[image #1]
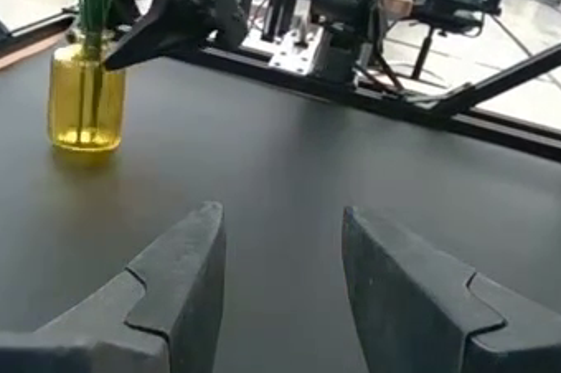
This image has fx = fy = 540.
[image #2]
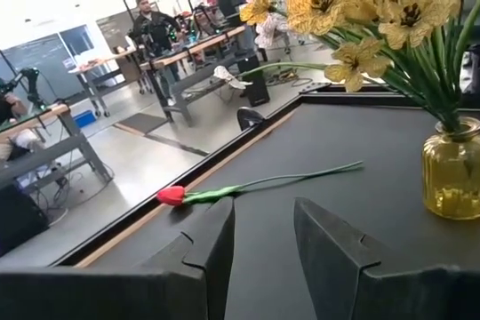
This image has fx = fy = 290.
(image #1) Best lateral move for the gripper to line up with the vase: left.
